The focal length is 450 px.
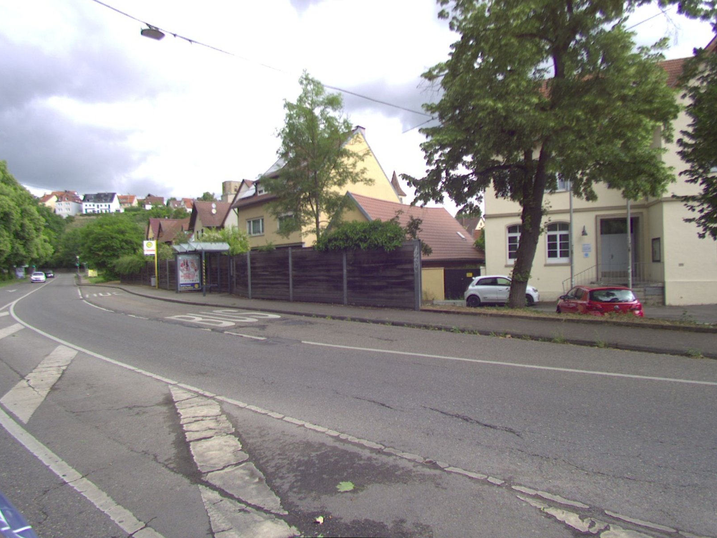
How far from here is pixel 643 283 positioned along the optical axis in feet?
67.4

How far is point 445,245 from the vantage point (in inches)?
1303

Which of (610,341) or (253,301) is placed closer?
(610,341)

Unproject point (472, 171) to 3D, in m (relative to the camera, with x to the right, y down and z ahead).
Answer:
(4.20, -3.48, 16.64)

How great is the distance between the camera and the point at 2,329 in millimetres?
12055

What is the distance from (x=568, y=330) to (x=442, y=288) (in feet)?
56.8

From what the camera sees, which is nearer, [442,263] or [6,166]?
[442,263]

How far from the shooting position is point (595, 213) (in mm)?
23339

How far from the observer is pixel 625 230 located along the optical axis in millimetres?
23633

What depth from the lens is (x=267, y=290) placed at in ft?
61.0

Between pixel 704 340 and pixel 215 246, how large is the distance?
21.7m

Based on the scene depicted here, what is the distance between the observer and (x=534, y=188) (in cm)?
1349

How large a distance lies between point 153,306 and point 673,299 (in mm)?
22901

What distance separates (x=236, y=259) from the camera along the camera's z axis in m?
21.7

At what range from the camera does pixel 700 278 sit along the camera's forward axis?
65.0 feet

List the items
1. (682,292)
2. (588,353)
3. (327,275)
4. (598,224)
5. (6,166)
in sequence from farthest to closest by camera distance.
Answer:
(6,166) → (598,224) → (682,292) → (327,275) → (588,353)

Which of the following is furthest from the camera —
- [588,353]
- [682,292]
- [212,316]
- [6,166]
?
[6,166]

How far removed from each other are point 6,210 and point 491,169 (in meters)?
53.5

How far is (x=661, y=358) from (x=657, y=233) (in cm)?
1721

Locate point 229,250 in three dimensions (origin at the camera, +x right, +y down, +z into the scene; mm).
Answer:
(-6725, -938, 22936)

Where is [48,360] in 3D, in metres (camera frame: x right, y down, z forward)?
(-5.50, 1.57, 7.71)

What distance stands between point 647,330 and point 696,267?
45.8 feet

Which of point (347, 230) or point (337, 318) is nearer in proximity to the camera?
point (337, 318)
